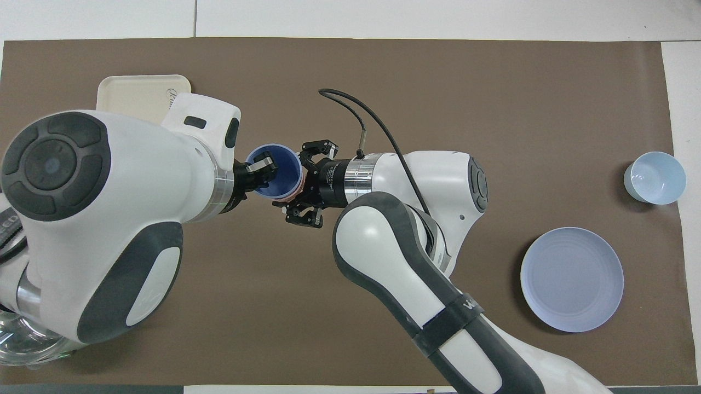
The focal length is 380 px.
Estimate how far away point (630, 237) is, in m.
0.844
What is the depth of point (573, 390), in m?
0.310
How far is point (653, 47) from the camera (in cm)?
89.7
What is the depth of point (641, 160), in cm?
85.8
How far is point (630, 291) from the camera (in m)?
0.830
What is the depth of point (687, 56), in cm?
89.2
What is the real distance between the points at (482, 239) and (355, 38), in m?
0.564
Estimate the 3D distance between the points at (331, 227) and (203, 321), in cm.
34.6
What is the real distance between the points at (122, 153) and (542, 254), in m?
0.843
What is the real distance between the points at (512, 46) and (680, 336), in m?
0.747
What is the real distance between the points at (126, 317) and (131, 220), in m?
0.075
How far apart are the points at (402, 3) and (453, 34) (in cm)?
14.6
